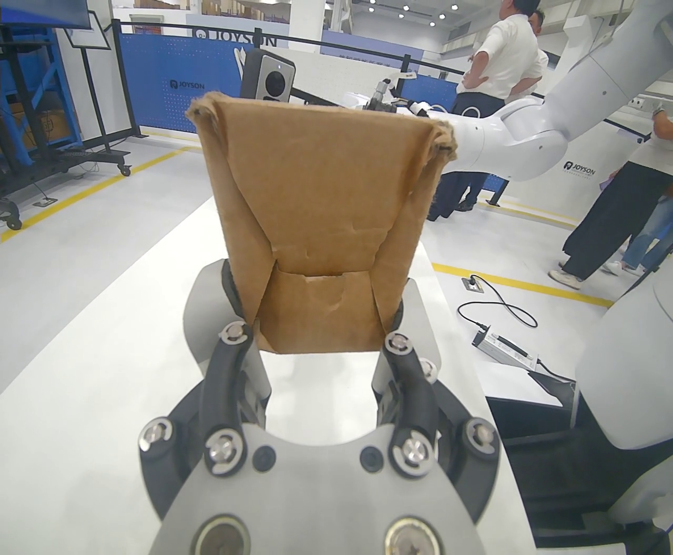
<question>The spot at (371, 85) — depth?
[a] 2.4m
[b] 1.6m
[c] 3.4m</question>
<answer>a</answer>
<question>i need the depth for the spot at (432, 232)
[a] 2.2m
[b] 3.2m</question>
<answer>a</answer>
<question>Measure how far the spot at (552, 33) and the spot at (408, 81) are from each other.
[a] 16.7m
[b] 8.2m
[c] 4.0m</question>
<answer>c</answer>
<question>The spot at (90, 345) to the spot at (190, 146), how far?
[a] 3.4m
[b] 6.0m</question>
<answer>a</answer>
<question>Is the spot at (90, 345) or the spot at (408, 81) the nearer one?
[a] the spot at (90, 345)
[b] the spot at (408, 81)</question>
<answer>a</answer>
